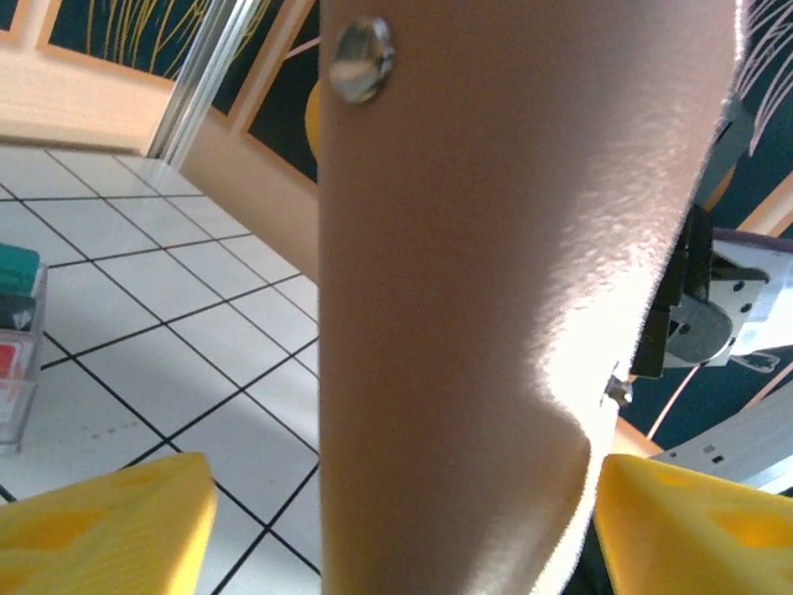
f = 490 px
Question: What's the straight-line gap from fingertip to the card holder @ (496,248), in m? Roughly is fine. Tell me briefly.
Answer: Estimated at 0.05 m.

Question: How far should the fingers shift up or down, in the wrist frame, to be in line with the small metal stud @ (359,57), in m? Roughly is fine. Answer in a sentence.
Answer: That's 0.07 m up, gripper frame.

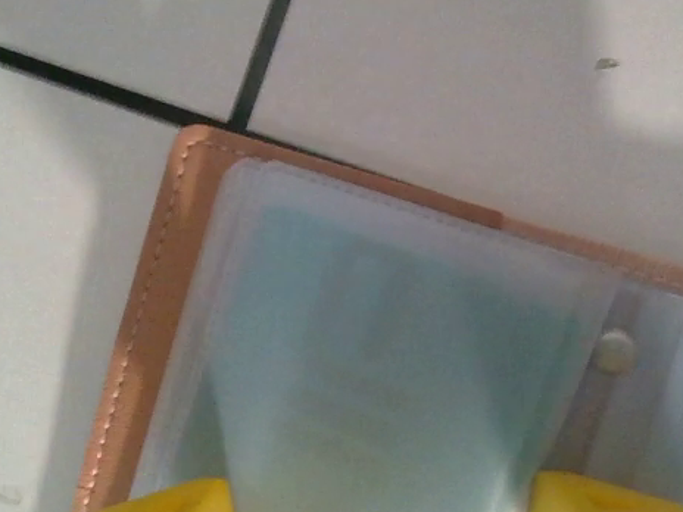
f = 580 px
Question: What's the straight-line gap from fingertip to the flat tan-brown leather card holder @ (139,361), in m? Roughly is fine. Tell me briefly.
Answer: Estimated at 0.05 m.

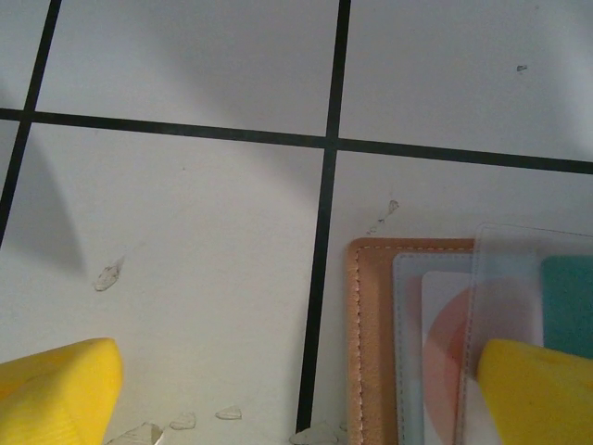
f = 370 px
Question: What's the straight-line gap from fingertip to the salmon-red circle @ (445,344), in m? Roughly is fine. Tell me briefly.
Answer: Estimated at 0.04 m.

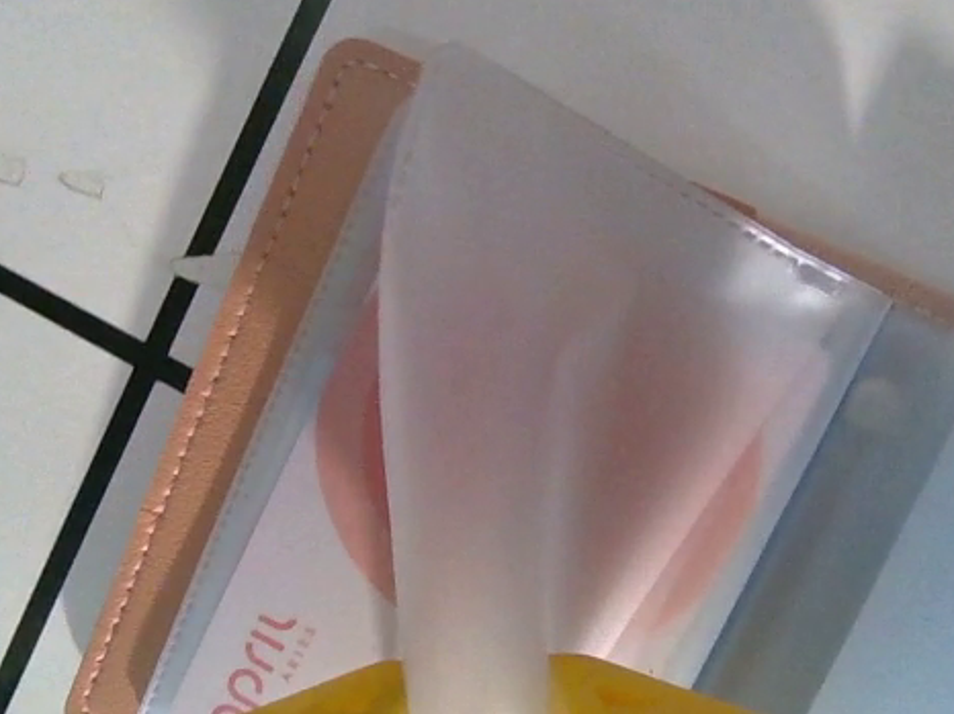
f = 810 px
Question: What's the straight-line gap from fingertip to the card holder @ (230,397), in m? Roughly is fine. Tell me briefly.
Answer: Estimated at 0.05 m.

